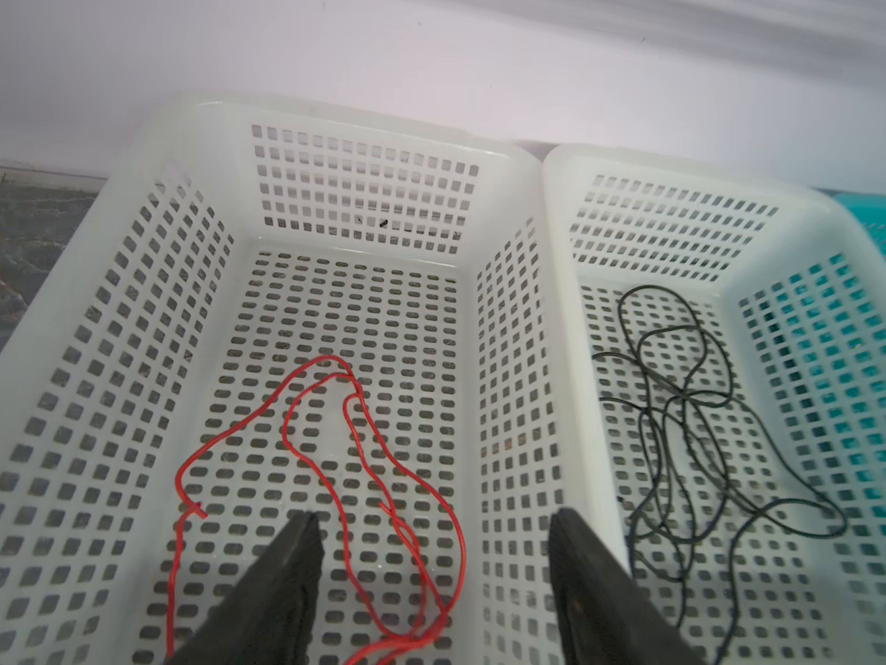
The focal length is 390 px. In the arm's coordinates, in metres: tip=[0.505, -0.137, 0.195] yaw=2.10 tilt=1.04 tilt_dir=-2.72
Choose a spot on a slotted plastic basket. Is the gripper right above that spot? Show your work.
Slotted plastic basket: pixel (48, 358)
Going straight down, the gripper lands at: (376, 563)
Gap right in the picture ≈ -0.156 m
Gap up in the picture ≈ 0.072 m
Picture right, in the arm's axes = (cos(yaw), sin(yaw)) = (cos(2.10), sin(2.10)) = (-0.505, 0.863)
Picture up, in the arm's axes = (-sin(yaw), cos(yaw)) = (-0.863, -0.505)
Move = gap right × picture right + gap up × picture up = -0.156 × (-0.505, 0.863) + 0.072 × (-0.863, -0.505) = (0.017, -0.171) m
Goal = tip + move = (0.505, -0.137) + (0.017, -0.171) = (0.522, -0.308) m
Length of the move = √(0.017² + (-0.171)²) = 0.172 m
Lined up (within 0.02 m)? 0.172 ≥ 0.02, so no
